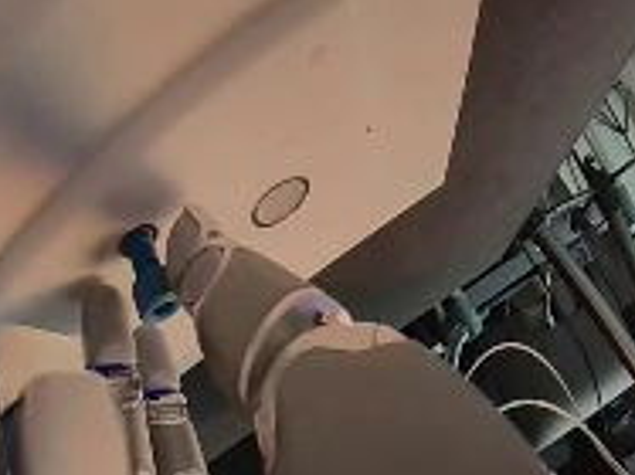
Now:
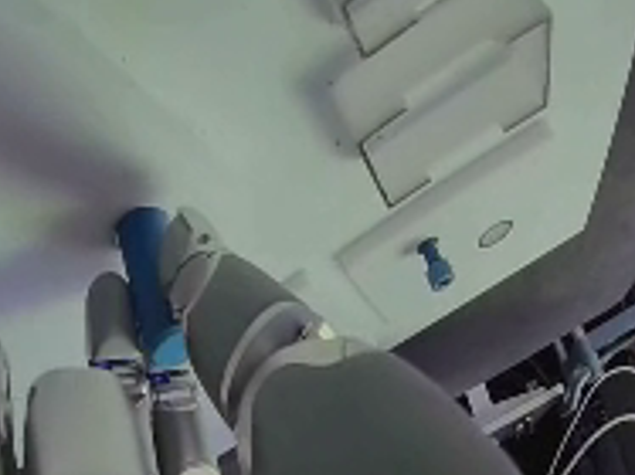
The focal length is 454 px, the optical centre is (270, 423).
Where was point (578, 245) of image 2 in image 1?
[437, 207]
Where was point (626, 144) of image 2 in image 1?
[504, 50]
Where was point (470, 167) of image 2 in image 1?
[179, 85]
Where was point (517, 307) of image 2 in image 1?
[366, 287]
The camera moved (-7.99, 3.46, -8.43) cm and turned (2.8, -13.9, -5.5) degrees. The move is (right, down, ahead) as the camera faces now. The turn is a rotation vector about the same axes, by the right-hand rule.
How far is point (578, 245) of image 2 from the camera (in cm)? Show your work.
Same point in image 1: (437, 207)
Lens distortion: too large to triangulate
Estimated depth ≈ 32.2 cm
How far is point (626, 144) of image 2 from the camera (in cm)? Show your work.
Same point in image 1: (504, 50)
Lens distortion: too large to triangulate
Estimated depth ≈ 20.4 cm
